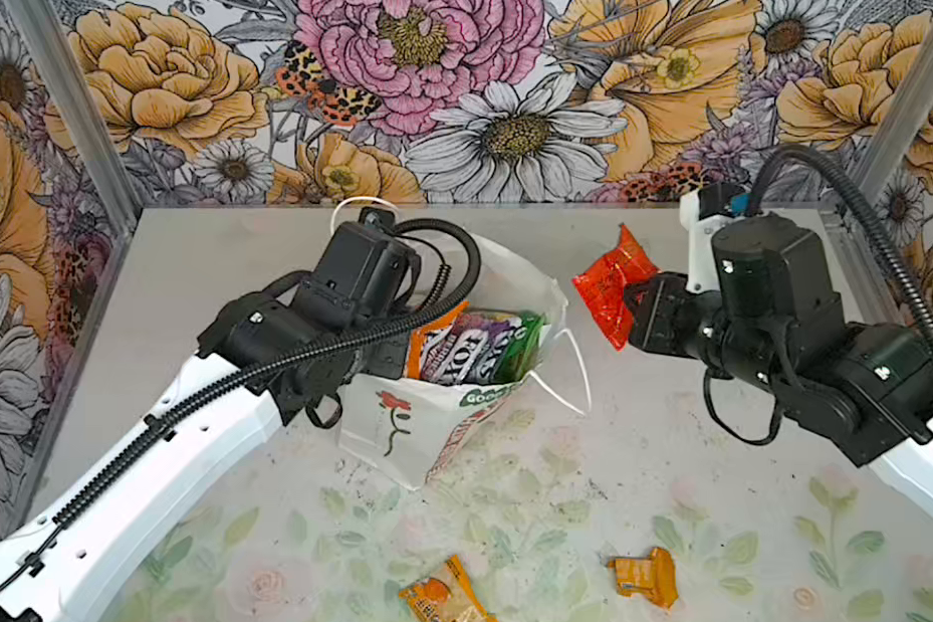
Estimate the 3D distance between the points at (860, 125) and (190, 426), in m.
1.091
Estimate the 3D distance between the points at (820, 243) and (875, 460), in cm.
14.1
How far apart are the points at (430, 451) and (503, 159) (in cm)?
52.7
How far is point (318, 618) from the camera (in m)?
0.834
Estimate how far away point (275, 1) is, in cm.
99.1
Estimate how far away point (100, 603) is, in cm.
43.1
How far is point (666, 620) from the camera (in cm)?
83.9
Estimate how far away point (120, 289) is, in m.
1.142
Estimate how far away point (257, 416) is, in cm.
48.4
